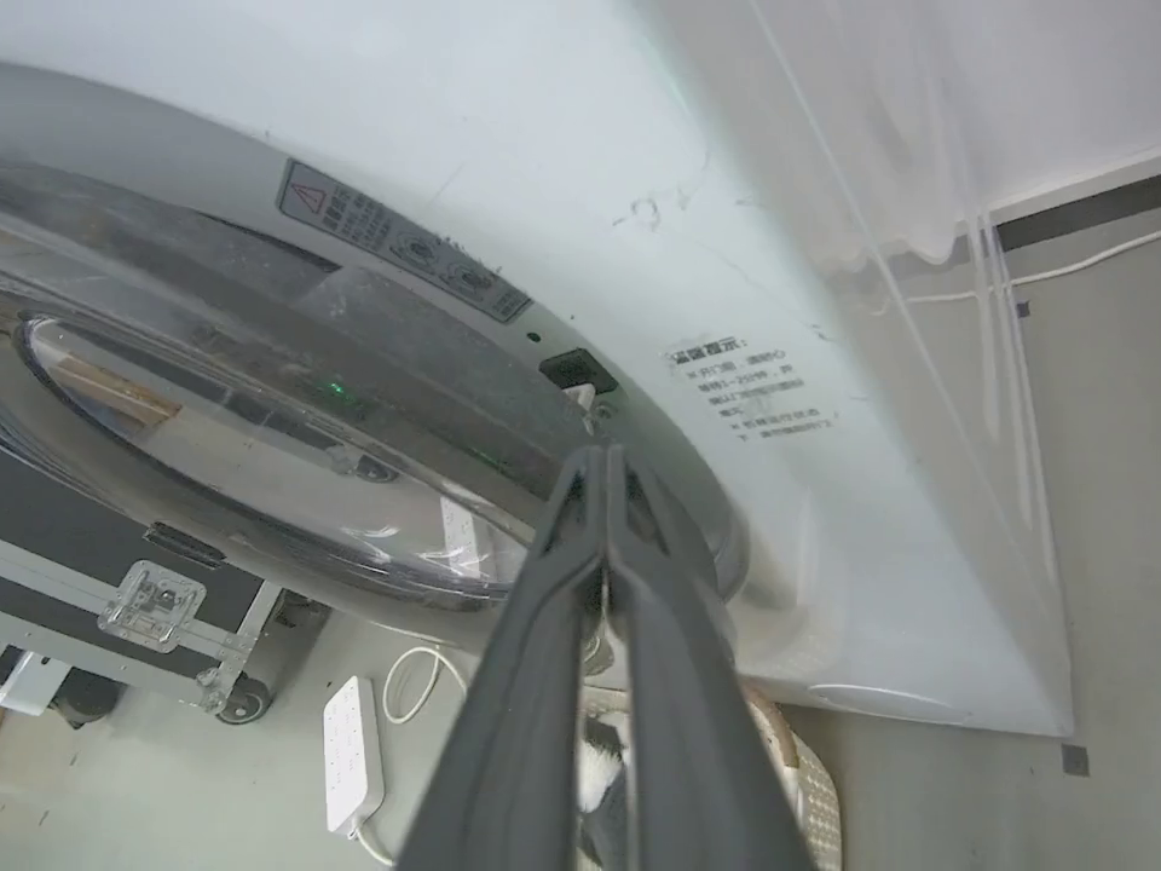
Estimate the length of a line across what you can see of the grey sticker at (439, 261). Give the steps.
True span ≈ 7.8 cm
Edge pixels: (283, 183), (527, 305)
Span in the image = sqrt((527 - 283)^2 + (305 - 183)^2) = 273 px
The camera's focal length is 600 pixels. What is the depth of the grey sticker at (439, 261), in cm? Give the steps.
Depth = focal length * true span / span in the image = 600 * 7.8 / 273 = 17.1 cm
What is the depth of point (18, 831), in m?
1.729
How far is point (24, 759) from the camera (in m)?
2.071
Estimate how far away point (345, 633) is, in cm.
120.3
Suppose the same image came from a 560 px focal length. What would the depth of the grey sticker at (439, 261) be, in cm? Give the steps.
Depth = focal length * true span / span in the image = 560 * 7.8 / 273 = 16.0 cm
